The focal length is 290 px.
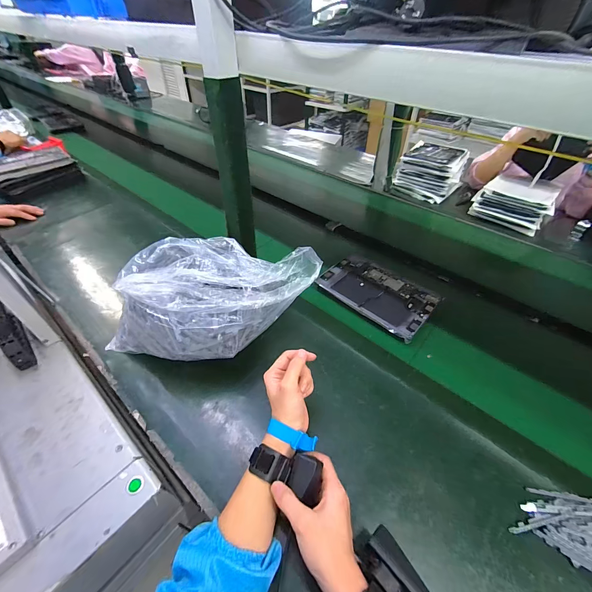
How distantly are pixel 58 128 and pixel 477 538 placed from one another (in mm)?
2282

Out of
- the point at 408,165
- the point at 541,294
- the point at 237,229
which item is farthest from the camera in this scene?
the point at 408,165

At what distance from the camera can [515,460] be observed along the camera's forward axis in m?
0.423

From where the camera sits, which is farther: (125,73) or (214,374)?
(125,73)

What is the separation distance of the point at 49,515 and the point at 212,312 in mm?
358

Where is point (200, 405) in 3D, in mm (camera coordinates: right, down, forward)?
(-166, 192, 507)

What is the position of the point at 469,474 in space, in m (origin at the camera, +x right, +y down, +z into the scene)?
(0.256, 0.262, 0.419)

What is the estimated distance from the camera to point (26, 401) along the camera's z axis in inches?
21.28

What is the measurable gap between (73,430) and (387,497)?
1.738 feet

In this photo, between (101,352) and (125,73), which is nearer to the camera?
(101,352)

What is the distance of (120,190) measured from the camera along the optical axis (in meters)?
1.064

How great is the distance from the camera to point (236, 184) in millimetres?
565

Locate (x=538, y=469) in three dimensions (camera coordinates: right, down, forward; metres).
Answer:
(0.364, 0.260, 0.423)

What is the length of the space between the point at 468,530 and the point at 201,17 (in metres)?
0.789

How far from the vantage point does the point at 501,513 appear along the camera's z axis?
389mm

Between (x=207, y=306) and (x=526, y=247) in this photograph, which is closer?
(x=207, y=306)

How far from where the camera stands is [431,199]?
1006 mm

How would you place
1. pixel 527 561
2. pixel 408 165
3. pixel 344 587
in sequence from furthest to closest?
1. pixel 408 165
2. pixel 527 561
3. pixel 344 587

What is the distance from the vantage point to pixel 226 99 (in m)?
0.470

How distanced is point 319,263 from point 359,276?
18.9 cm

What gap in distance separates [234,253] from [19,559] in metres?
0.523

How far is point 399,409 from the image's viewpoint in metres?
0.486

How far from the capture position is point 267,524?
0.348m
